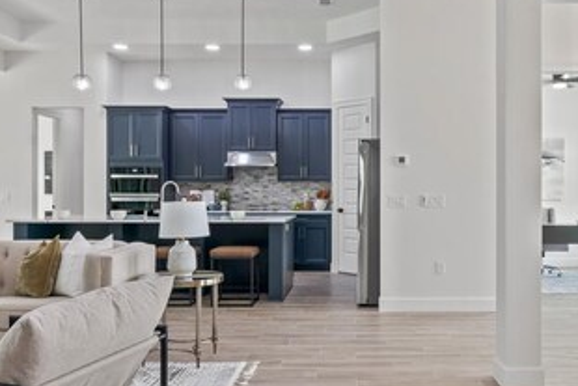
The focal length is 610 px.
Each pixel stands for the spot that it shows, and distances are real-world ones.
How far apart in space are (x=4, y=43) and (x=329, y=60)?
448cm

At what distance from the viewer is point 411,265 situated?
583cm

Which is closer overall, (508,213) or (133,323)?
(133,323)

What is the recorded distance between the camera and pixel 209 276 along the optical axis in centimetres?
439

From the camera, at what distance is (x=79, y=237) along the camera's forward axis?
470 cm

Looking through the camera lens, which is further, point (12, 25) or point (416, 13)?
point (12, 25)

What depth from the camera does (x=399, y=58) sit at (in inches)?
229

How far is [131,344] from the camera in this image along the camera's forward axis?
226 centimetres

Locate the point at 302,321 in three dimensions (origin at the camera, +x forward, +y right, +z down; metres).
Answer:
(5.52, 0.14, 1.16)

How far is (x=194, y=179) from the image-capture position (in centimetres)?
955

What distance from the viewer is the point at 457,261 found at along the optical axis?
19.0ft

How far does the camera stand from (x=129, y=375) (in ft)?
7.85

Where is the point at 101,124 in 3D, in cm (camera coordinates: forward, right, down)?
(912, -264, -99)

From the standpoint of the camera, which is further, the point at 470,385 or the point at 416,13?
the point at 416,13

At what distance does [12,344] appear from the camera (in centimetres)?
178

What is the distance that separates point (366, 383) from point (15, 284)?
8.57 ft

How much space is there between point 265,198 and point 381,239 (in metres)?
3.94

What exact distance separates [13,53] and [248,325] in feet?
19.7

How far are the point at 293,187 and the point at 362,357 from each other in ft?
17.9

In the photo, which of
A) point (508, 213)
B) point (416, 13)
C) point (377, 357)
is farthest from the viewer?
point (416, 13)

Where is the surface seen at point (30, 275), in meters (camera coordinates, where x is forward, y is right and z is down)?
(4.44, -1.76, 0.57)

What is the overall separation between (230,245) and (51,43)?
410 centimetres

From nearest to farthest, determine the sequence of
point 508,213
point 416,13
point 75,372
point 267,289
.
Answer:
point 75,372 → point 508,213 → point 416,13 → point 267,289
